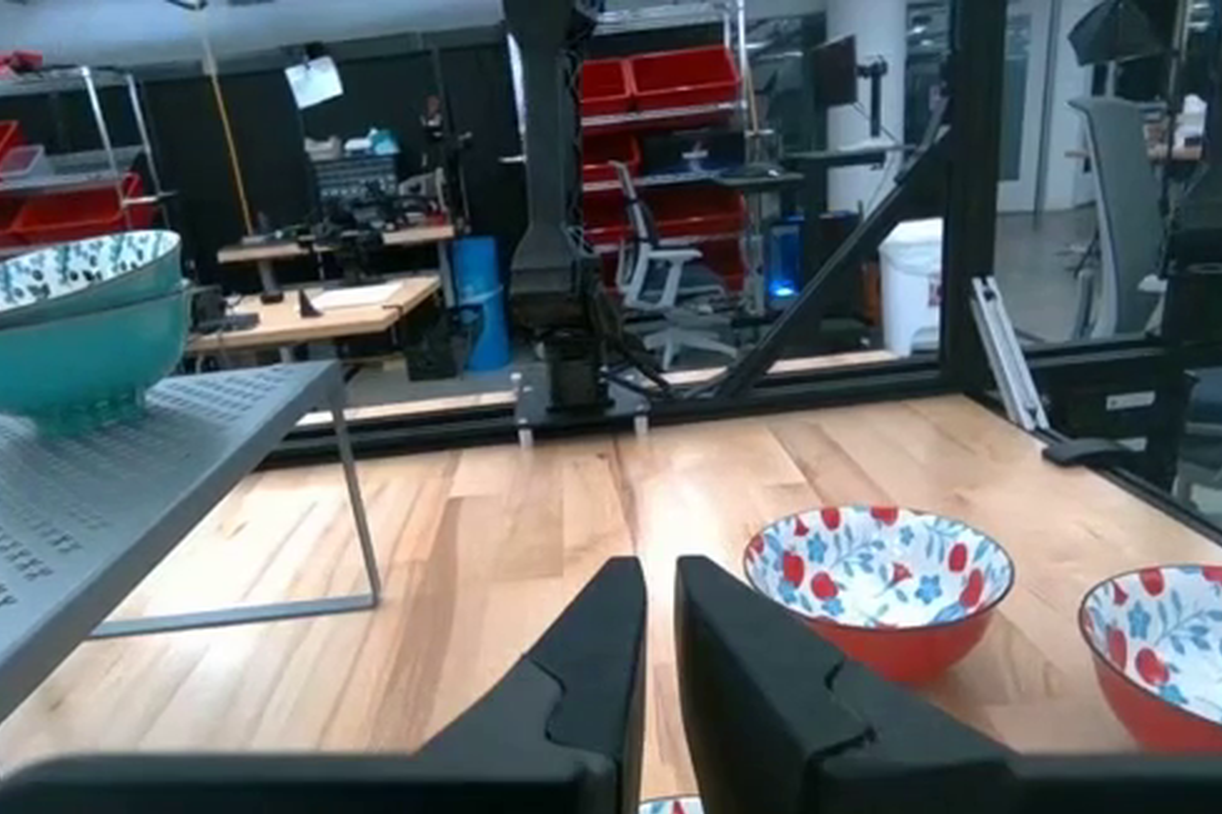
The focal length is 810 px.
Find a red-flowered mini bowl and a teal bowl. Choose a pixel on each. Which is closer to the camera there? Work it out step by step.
Red-flowered mini bowl: at (892, 574), depth: about 42.4 cm
Teal bowl: at (63, 371), depth: about 33.8 cm
Comparison: 33.8 < 42.4
Closer to the camera: teal bowl
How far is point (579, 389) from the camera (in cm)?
76.5
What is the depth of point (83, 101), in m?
4.639
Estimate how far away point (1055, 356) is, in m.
0.763
